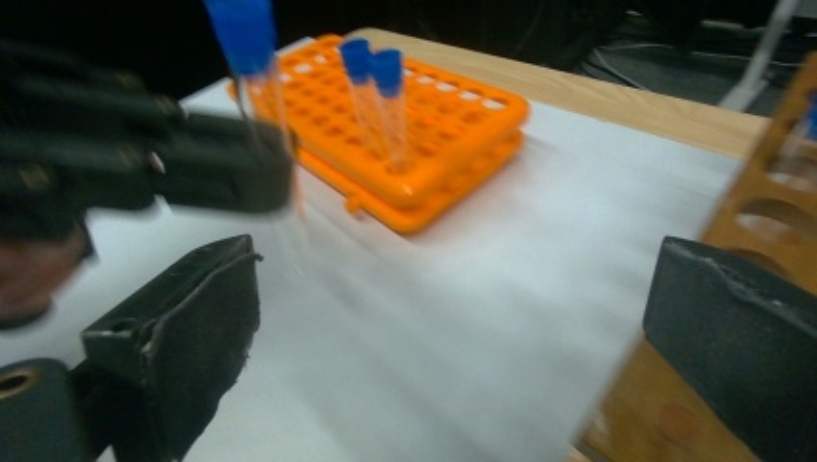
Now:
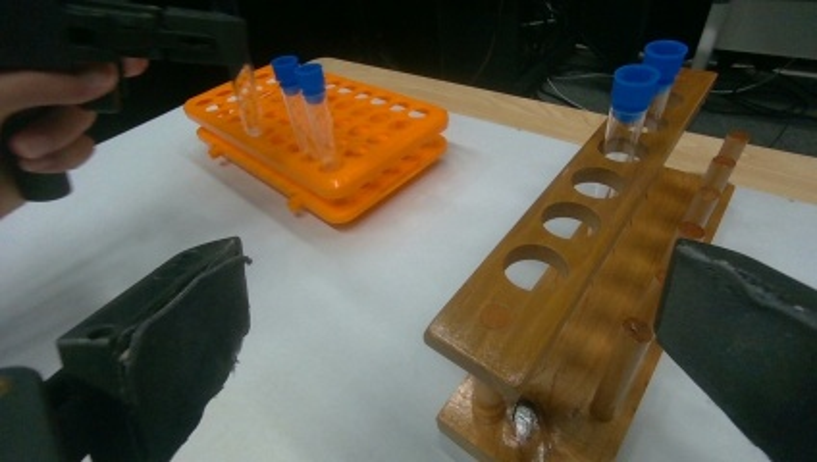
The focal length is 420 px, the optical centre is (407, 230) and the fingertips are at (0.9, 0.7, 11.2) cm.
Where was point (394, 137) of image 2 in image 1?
[471, 132]
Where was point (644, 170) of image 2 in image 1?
out of view
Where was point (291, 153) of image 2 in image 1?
[351, 146]
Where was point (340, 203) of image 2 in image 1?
[409, 208]
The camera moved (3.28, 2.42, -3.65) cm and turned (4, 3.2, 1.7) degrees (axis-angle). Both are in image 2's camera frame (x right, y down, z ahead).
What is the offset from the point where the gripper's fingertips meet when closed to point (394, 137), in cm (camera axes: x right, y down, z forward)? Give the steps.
In image 1: (471, 132)
Lens distortion: small
With the camera's turn undone = (471, 132) rotated by (-4, -3.2, -1.7) degrees = (444, 162)
Disparity in x = 444 − 394 = 50 px
Pixels from centre = 444 − 407 = 37 px
Depth = (focal length × move right − pixels from centre × move ahead) / disparity = (420 × 3.28 − 37 × (-3.65)) / 50 = (1377.6 − (-135.05)) / 50 = 1512.65 / 50 = 30.3 cm
Right of the camera = (x − centre x) × depth / focal length = (394 − 407) × 30.3 / 420 = -0.9 cm
Down from the camera = (y − centre y) × depth / focal length = (137 − 230) × 30.3 / 420 = -6.7 cm
Offset = (right, down, depth) − fingertips = (-0.9, -6.7, 30.3) − (0.9, 0.7, 11.2) = (-1.8, -7.4, 19.1) cm
Would closing now pinch that exact spot? no
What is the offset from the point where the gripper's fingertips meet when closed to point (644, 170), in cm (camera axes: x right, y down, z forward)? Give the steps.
In image 1: out of view, so can't triangulate
Estimated depth ≈ 18.6 cm
Right of the camera = (x − centre x) × depth / focal length = (644 − 407) × 18.6 / 420 = 10.5 cm
Down from the camera = (y − centre y) × depth / focal length = (170 − 230) × 18.6 / 420 = -2.7 cm
Offset = (right, down, depth) − fingertips = (10.5, -2.7, 18.6) − (0.9, 0.7, 11.2) = (9.6, -3.4, 7.4) cm
Would closing now pinch that exact spot? no
